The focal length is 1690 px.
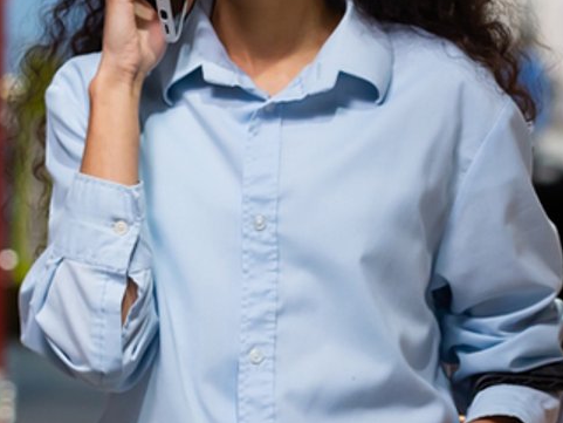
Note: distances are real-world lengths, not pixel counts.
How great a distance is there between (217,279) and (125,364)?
13 centimetres

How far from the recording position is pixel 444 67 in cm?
187

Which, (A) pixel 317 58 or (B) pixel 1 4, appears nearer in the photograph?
(A) pixel 317 58

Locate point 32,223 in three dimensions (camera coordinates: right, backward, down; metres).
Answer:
(-0.40, -2.77, 0.02)

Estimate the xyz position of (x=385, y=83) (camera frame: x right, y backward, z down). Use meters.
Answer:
(0.11, -1.84, -0.14)

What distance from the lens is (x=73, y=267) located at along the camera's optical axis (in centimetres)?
178

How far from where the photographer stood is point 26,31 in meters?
3.06

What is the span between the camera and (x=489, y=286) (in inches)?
73.0

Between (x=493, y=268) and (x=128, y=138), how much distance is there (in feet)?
1.37

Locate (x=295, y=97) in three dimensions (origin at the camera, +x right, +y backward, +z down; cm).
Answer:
(2, -183, -12)

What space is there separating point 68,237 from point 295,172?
25cm

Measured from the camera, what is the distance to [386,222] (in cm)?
179

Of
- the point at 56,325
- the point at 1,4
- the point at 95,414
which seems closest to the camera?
the point at 56,325

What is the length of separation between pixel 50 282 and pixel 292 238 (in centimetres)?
26

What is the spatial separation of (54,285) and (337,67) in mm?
375

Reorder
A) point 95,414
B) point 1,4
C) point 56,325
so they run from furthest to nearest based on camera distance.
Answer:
1. point 95,414
2. point 1,4
3. point 56,325

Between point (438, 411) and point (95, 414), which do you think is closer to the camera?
point (438, 411)

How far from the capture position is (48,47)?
2.21 m

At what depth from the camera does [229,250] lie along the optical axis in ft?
5.97

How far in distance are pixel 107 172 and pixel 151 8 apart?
0.20 m

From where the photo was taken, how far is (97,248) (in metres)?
1.77

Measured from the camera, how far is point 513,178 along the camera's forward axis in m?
1.85

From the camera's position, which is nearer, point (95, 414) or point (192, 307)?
point (192, 307)
